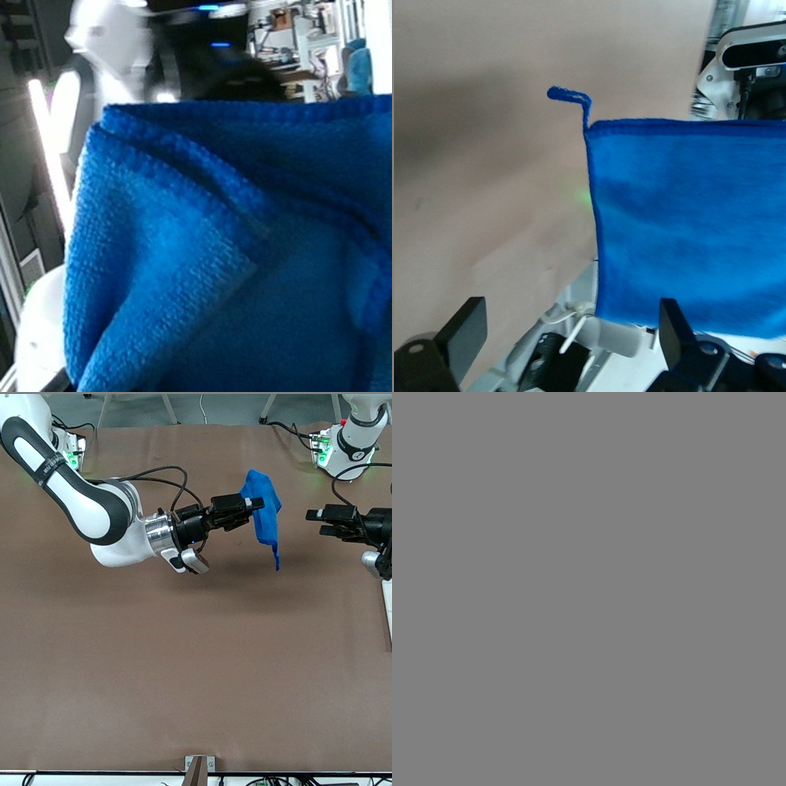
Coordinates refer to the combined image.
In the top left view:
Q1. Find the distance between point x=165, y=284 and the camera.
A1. Around 13 centimeters.

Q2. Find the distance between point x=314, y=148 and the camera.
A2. Around 15 centimeters.

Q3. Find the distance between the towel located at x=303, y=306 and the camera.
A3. Around 15 centimeters.

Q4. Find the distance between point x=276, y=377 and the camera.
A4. Around 15 centimeters.

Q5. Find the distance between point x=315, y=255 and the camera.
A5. Around 15 centimeters.

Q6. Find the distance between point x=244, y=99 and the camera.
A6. Around 23 centimeters.

